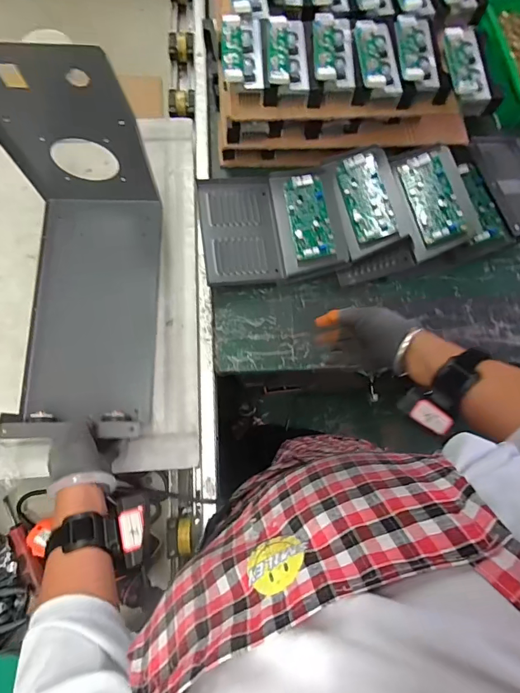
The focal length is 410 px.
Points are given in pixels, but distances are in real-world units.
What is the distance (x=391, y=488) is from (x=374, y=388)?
3.543 ft

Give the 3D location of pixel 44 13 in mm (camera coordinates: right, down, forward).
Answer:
(-492, -762, 941)

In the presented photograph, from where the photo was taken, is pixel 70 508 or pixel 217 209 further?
pixel 217 209

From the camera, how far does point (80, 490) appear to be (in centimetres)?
44.2

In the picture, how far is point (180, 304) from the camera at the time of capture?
2.119 feet

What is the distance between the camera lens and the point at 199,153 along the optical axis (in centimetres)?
71.7

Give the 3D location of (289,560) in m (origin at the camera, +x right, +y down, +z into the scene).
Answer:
(0.017, 0.123, 0.236)

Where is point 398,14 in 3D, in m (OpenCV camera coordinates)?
(0.202, -0.484, 0.601)

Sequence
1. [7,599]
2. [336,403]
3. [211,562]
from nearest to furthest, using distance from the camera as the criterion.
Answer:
[211,562]
[7,599]
[336,403]

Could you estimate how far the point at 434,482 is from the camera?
0.245 meters

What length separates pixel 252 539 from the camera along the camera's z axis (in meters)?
0.271

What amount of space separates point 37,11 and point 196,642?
1.257m

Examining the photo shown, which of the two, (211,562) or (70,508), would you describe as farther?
(70,508)

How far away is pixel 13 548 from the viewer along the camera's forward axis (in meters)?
0.596

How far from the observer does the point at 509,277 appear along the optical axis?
0.689 m

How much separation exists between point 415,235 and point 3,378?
647 mm

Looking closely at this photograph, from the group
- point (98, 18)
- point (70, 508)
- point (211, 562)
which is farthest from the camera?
point (98, 18)

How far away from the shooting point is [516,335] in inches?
26.07

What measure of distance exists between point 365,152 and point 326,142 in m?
0.063

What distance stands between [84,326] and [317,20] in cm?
56.4

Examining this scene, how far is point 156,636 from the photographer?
0.256 metres

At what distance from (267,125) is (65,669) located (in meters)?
0.679

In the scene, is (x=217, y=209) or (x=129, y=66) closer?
(x=217, y=209)
